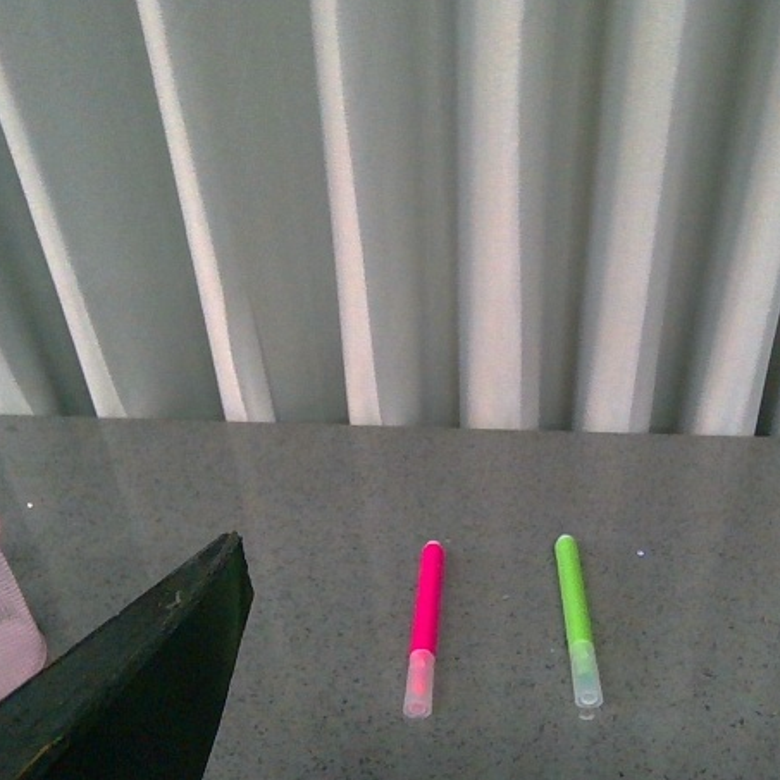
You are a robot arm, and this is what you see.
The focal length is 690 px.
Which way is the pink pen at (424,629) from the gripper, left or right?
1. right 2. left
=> 2
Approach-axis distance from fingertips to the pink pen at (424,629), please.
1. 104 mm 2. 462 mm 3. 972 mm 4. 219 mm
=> 4
